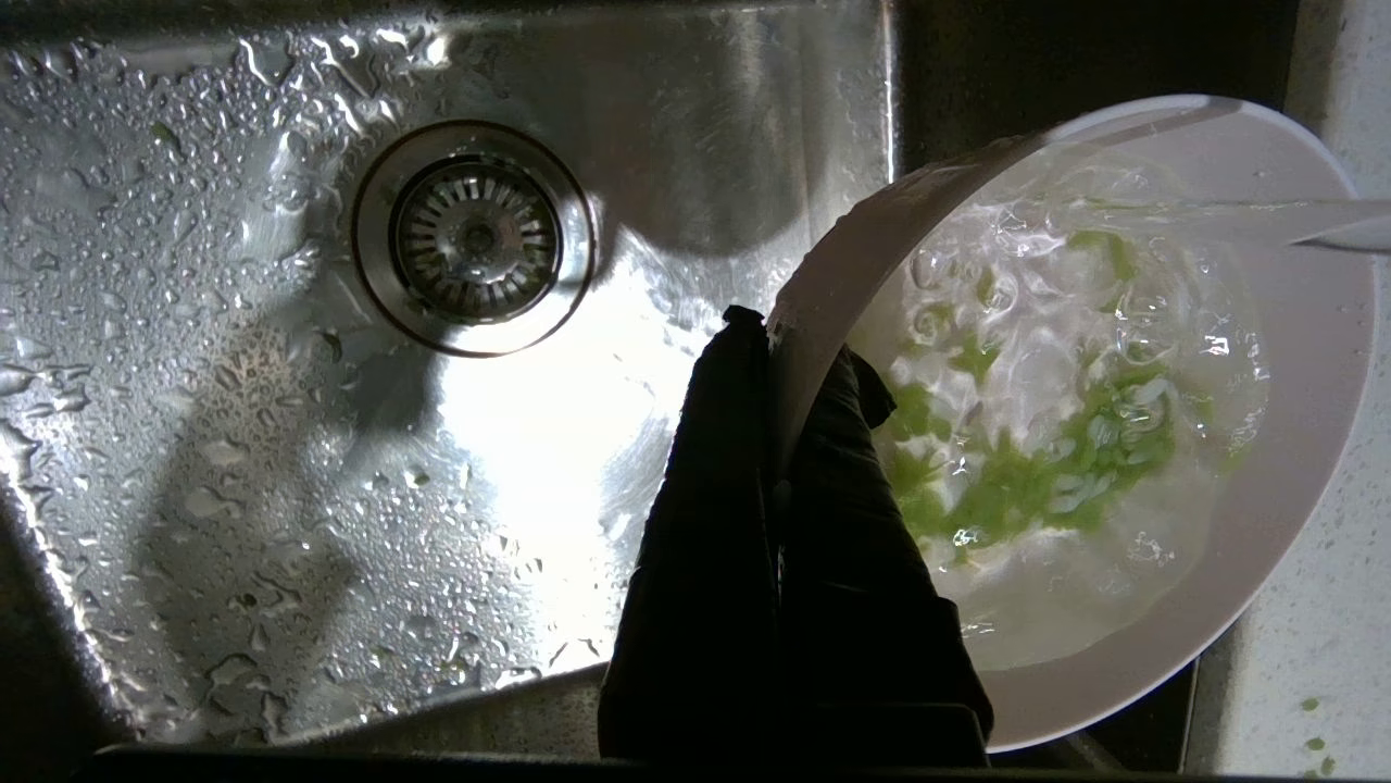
(1) Tell me the distance from the viewpoint to the round drain seen at (x=471, y=213). [millimetres] Digits only.
Solution: 340
(2) Do you know how wide the round drain seen at (x=471, y=213) is? [millimetres] Digits only.
Solution: 111
